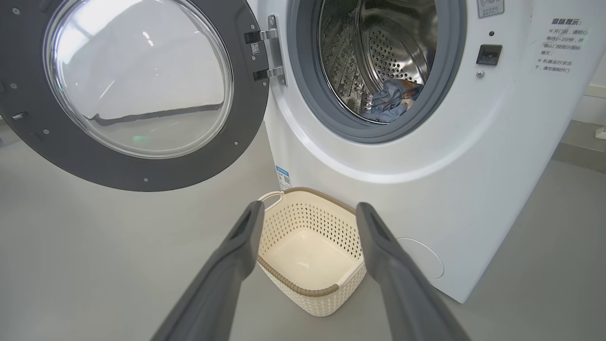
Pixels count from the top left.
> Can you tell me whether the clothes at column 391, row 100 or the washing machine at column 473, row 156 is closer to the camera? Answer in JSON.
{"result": "washing machine"}
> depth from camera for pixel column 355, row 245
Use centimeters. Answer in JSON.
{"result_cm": 52.1}
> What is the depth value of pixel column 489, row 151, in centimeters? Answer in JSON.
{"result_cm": 27.5}
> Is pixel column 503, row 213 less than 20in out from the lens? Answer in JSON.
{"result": true}
